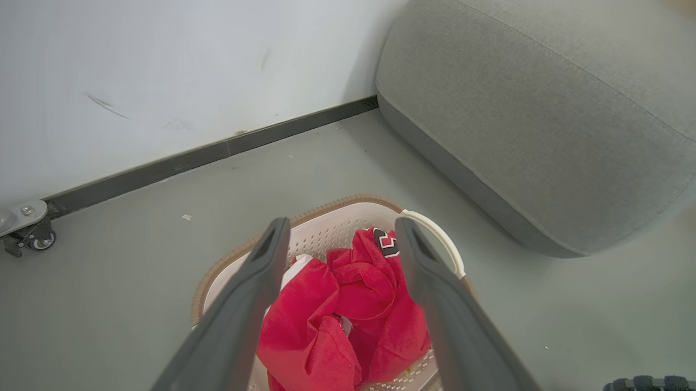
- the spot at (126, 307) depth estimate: 37.2 centimeters
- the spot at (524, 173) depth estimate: 42.1 centimeters
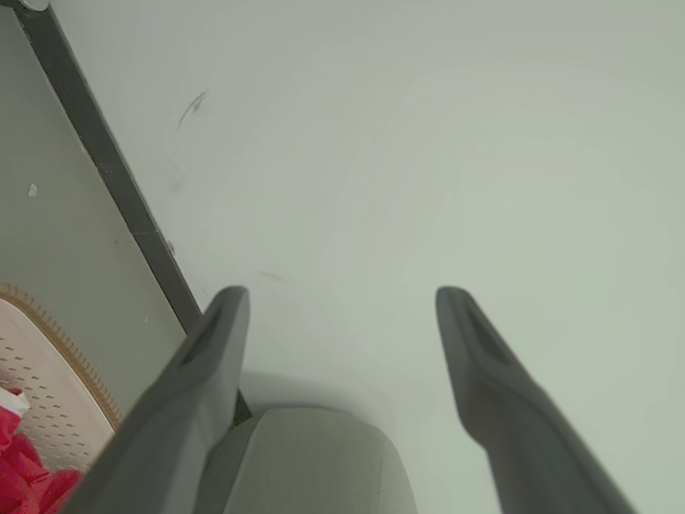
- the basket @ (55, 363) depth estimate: 38.7 centimeters
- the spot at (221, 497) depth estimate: 70.0 centimeters
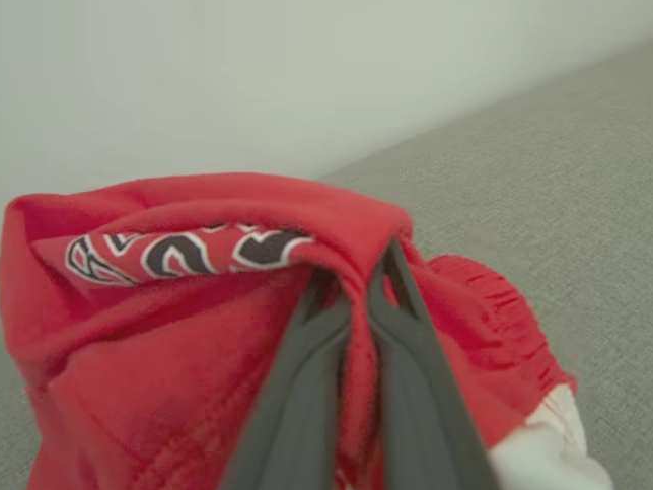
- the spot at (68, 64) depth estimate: 30.2 centimeters
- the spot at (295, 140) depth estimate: 43.5 centimeters
